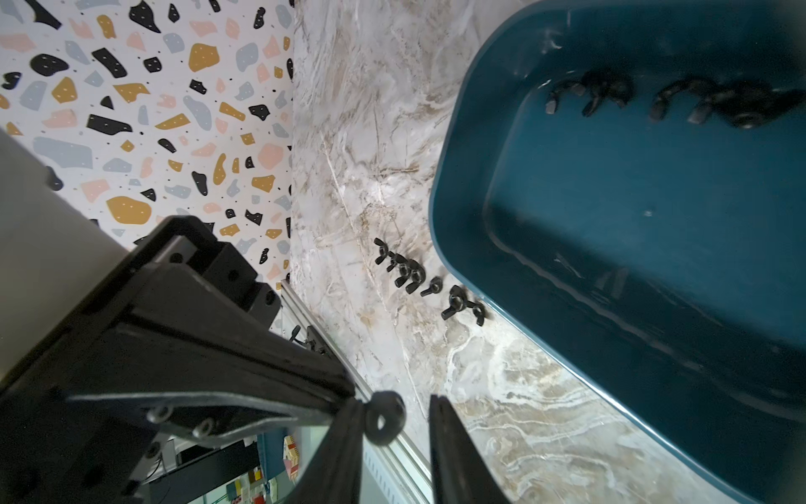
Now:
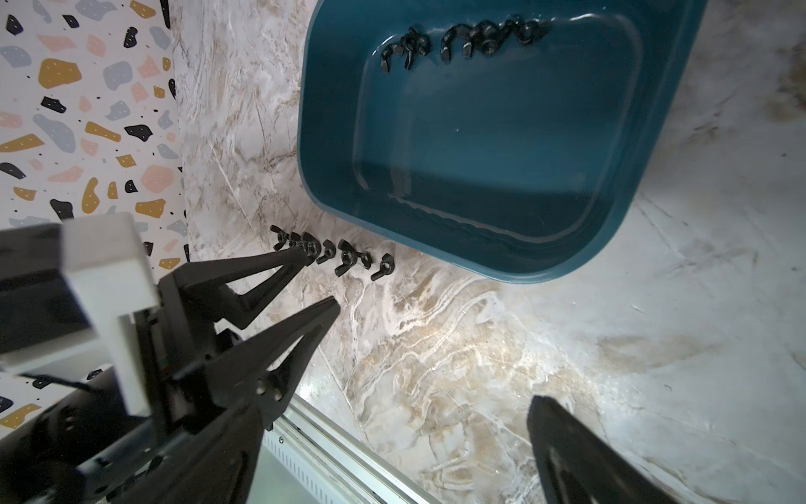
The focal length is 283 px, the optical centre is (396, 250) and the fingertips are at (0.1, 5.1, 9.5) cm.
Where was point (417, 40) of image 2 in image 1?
[612, 84]
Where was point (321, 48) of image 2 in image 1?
[486, 77]
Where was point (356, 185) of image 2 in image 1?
[489, 242]
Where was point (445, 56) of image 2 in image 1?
[657, 113]
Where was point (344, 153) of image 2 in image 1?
[476, 198]
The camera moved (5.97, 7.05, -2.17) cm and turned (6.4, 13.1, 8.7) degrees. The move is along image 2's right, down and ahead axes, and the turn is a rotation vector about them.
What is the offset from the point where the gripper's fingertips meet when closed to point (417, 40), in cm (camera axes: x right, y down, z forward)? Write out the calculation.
Same point in image 1: (612, 84)
Lens distortion: small, but non-square pixels can throw off triangulation
Estimated depth ≈ 23.6 cm
Right of the camera ≈ 1.7 cm
Down from the camera ≈ -16.3 cm
From the fingertips = (right, down, depth) - fingertips = (1.7, -16.3, 23.6) - (0.1, 5.1, 9.5) = (1.6, -21.4, 14.1) cm
Between the fingers? no
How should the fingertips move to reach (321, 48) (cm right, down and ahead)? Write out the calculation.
Same point in image 1: (486, 77)
Lens distortion: small
Without the rotation = (486, 77) rotated by (-6.4, -13.1, -8.7) degrees = (393, 117)
Parallax in x = 393 - 321 = 72 px
Pixels from centre = 393 - 396 = -3 px
Depth = (focal length × move right - pixels from centre × move ahead) / parallax = (283 × 5.97 - (-3) × (-2.17)) / 72 = (1689.51 - 6.51) / 72 = 1683 / 72 = 23.4 cm
Right of the camera ≈ -6.2 cm
Down from the camera ≈ -15.6 cm
From the fingertips = (right, down, depth) - fingertips = (-6.2, -15.6, 23.4) - (0.1, 5.1, 9.5) = (-6.3, -20.7, 13.9) cm
Between the fingers? no
